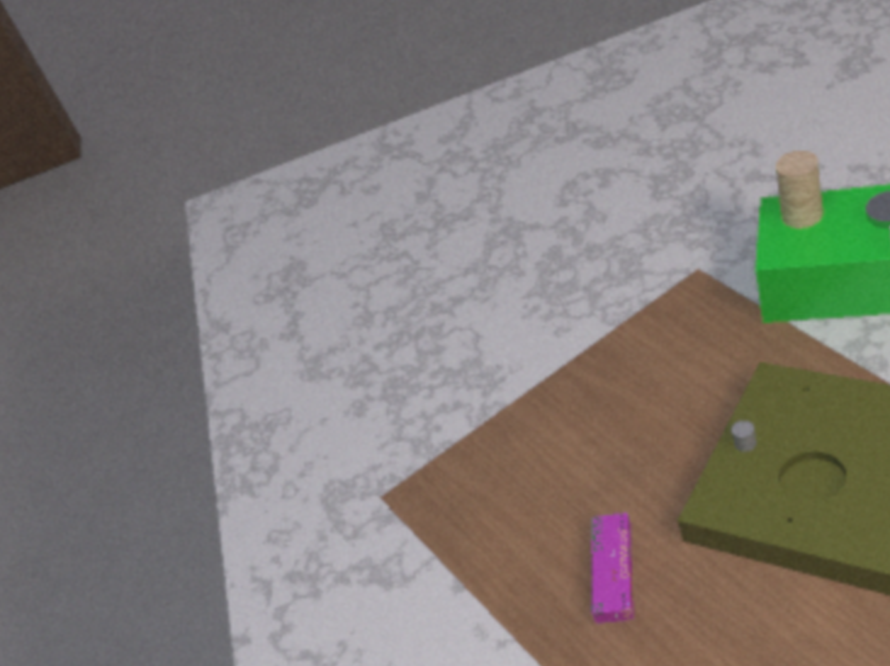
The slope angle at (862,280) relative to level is 90 deg.
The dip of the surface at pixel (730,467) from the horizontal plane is 0 deg.
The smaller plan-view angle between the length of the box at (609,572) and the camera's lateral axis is 86 deg.
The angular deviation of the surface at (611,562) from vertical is 90 deg.
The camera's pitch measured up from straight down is 50 deg.
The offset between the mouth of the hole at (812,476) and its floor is 0.4in.
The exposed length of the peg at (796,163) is 2.2in.
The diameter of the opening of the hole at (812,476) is 2.0in.
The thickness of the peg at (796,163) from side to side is 1.4in.
